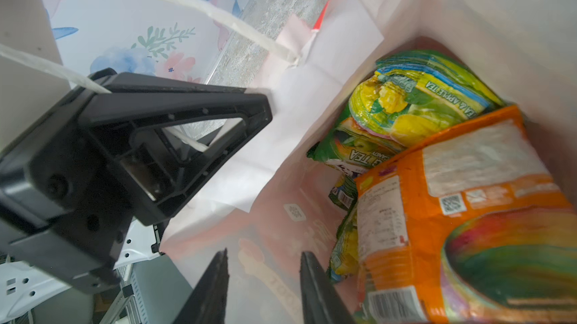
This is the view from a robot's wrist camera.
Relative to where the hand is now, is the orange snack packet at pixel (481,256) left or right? right
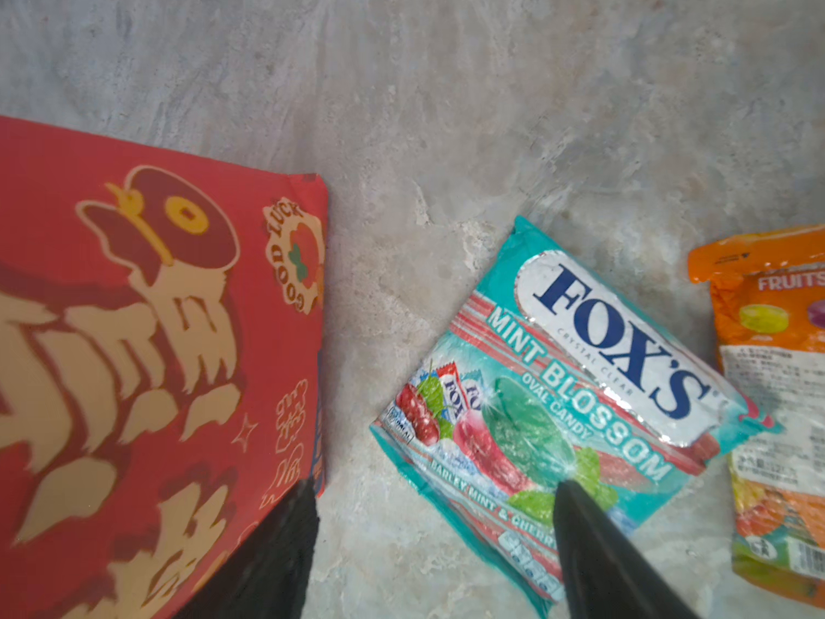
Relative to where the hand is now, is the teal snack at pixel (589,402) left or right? right
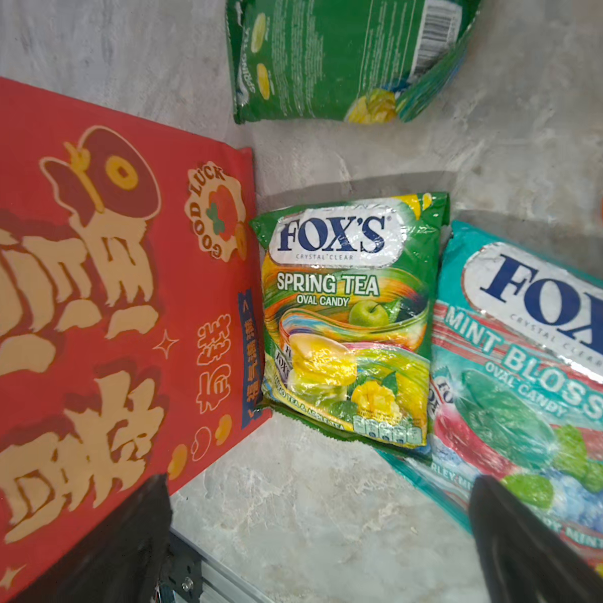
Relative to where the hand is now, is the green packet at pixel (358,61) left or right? right
